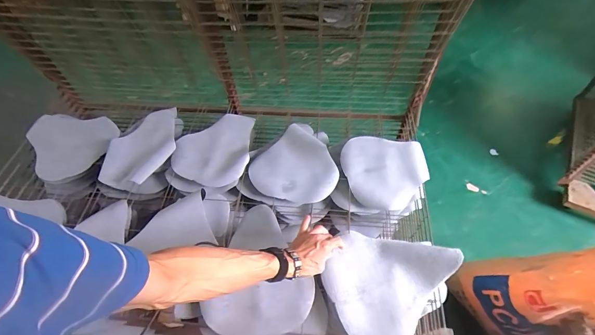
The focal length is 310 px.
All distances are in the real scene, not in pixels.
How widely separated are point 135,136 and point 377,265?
2.683 feet

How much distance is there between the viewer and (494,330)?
1.178m

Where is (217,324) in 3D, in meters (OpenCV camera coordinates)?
(-0.173, 0.337, 0.655)

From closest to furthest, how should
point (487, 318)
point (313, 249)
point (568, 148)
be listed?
point (313, 249) → point (487, 318) → point (568, 148)

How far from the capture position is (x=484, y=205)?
1.684 metres

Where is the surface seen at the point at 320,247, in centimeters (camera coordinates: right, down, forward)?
(4.6, 16.2, 62.0)

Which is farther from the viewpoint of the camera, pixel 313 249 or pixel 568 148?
pixel 568 148

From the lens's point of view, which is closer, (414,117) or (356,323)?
(356,323)

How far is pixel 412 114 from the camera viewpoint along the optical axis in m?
1.048

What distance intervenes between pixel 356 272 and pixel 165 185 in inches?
23.97

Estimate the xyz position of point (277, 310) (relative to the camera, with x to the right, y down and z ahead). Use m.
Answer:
(-0.043, 0.311, 0.664)

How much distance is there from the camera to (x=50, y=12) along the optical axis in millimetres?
782

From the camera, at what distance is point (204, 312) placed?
0.664 m

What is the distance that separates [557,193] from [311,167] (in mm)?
1596

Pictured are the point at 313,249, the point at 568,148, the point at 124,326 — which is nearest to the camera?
the point at 313,249

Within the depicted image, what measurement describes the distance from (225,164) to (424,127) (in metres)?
1.548

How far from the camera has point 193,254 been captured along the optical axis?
425mm

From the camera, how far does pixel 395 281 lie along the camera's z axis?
68.5 cm

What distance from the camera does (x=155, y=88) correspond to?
1.036 m

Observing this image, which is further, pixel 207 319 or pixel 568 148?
pixel 568 148

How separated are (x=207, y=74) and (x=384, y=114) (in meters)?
0.601

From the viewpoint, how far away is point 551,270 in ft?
2.929

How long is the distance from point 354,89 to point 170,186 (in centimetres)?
64.1
